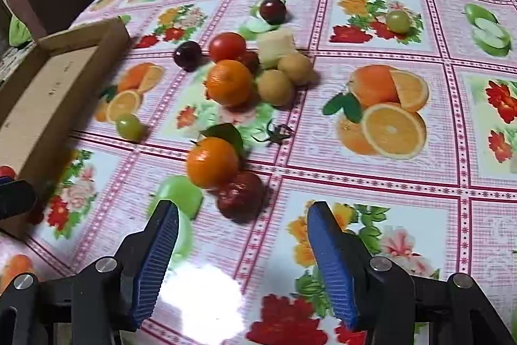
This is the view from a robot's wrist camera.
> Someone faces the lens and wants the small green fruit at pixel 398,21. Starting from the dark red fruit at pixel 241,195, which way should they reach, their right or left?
left
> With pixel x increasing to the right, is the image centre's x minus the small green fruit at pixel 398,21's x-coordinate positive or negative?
negative
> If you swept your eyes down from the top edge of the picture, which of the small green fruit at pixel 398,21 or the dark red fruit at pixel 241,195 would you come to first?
the small green fruit
